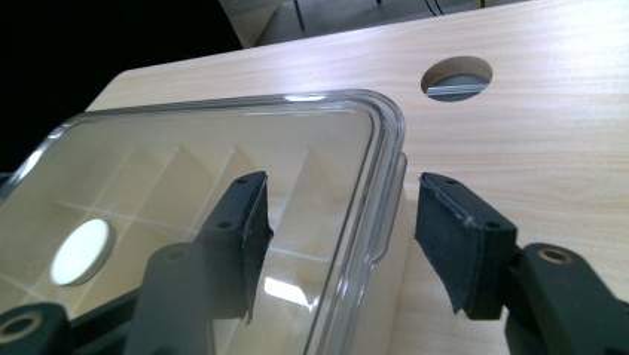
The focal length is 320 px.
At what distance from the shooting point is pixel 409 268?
176 mm

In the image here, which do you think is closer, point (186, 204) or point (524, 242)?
point (524, 242)

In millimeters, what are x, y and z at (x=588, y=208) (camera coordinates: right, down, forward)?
(135, 15, 159)

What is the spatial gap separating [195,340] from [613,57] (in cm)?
27.3

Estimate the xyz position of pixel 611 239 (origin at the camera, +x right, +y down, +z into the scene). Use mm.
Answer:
(137, 29, 148)

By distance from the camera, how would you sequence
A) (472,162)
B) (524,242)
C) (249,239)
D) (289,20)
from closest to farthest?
1. (249,239)
2. (524,242)
3. (472,162)
4. (289,20)

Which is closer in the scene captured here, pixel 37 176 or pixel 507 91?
pixel 507 91

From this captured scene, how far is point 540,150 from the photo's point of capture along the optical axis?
184 mm

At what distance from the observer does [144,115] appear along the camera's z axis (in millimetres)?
227

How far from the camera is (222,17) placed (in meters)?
1.217

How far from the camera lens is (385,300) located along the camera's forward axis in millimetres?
147

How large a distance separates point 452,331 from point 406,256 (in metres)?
0.043

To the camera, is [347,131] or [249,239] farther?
[347,131]

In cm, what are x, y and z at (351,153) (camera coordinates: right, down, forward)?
(2.0, -1.3, 17.4)

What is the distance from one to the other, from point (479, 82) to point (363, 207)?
19.0 centimetres

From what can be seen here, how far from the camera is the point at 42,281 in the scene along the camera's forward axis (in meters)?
0.219

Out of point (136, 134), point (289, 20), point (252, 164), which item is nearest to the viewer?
point (252, 164)

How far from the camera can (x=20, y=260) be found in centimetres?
24.8

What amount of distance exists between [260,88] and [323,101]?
0.658 feet

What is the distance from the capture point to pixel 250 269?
7.9 cm

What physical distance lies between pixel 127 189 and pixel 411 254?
22.4cm

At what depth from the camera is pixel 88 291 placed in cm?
19.4

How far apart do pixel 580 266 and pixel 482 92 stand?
0.190 m
